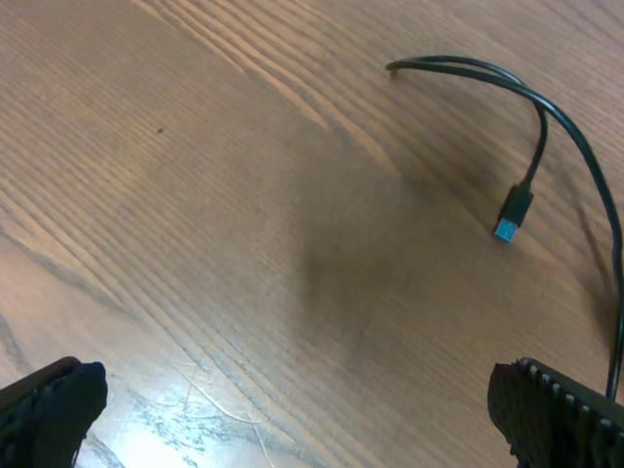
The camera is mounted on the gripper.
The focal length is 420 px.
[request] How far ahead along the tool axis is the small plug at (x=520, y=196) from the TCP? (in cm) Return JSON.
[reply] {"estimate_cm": 20.4}
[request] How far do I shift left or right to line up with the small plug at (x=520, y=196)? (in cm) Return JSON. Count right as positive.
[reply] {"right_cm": 15.4}
